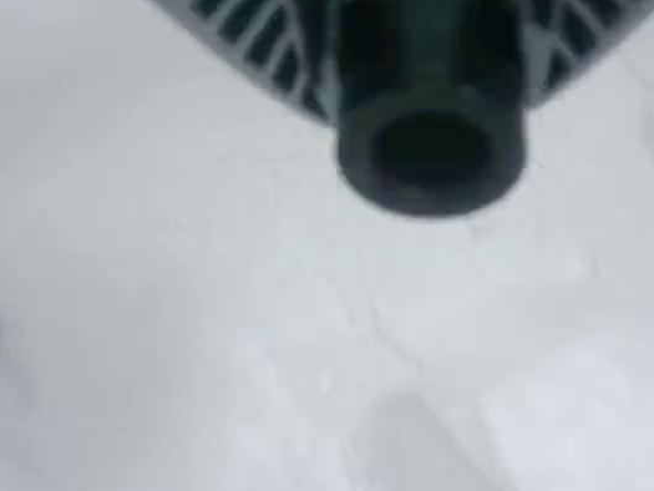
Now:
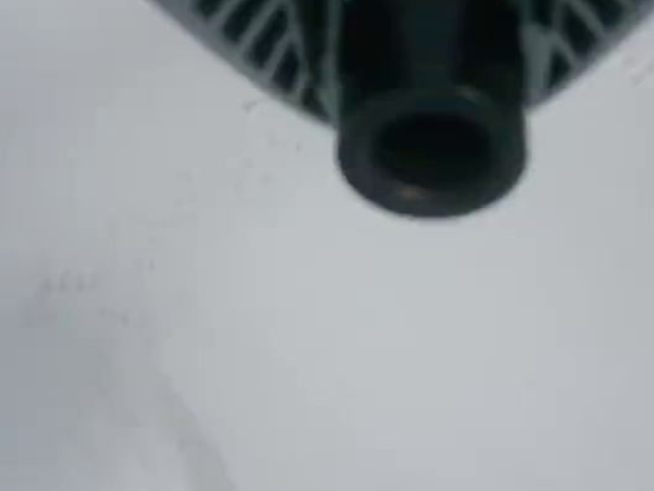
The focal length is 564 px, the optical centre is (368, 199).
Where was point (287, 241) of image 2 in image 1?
[211, 291]
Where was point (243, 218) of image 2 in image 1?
[163, 270]
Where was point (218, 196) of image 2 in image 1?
[135, 248]
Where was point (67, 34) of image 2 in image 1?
out of view
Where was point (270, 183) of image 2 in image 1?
[188, 234]
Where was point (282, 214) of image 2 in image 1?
[203, 265]
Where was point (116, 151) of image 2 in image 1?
[23, 205]
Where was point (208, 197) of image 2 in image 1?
[124, 249]
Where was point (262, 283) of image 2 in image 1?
[190, 333]
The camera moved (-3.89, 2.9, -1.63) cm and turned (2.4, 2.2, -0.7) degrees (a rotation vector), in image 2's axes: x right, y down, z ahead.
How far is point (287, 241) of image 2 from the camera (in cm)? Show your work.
Match in image 1: (211, 291)
Lens distortion: small
Without the rotation = (211, 291) rotated by (-2.4, -2.2, 0.7) degrees = (185, 315)
Parallax in x = 185 - 287 = -102 px
Pixels from centre = 185 - 368 = -183 px
Depth = (focal length * move right - pixels from centre * move ahead) / parallax = (564 * (-3.89) - (-183) * (-1.63)) / (-102) = (-2193.96 - 298.29) / (-102) = -2492.25 / (-102) = 24.4 cm
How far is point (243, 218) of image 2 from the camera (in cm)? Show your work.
Match in image 1: (163, 270)
Lens distortion: small
Without the rotation = (163, 270) rotated by (-2.4, -2.2, 0.7) degrees = (136, 293)
Parallax in x = 136 - 243 = -107 px
Pixels from centre = 136 - 368 = -232 px
Depth = (focal length * move right - pixels from centre * move ahead) / parallax = (564 * (-3.89) - (-232) * (-1.63)) / (-107) = (-2193.96 - 378.16) / (-107) = -2572.12 / (-107) = 24.0 cm
